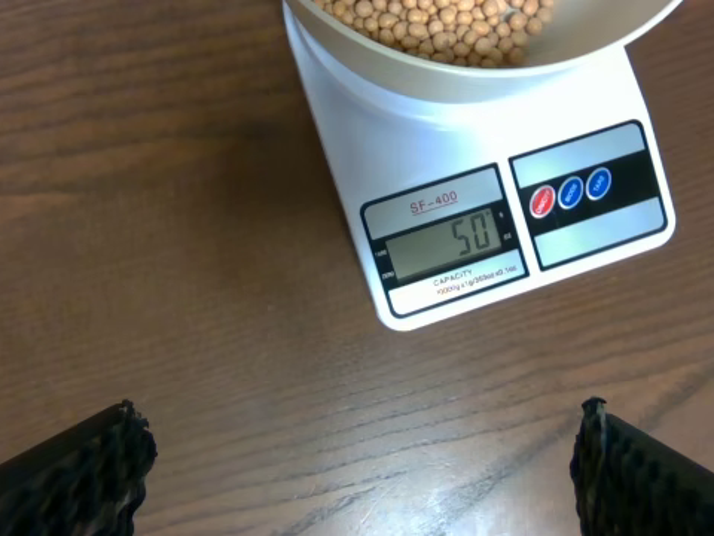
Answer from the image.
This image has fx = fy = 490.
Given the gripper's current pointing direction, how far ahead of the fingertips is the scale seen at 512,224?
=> 5.5 in.
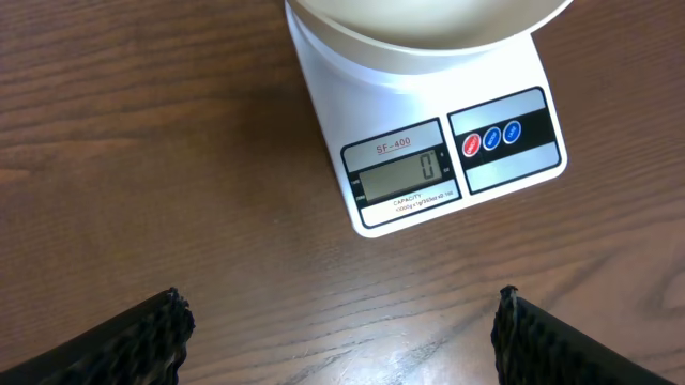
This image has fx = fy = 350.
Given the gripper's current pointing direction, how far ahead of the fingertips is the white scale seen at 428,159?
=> 5.5 in.
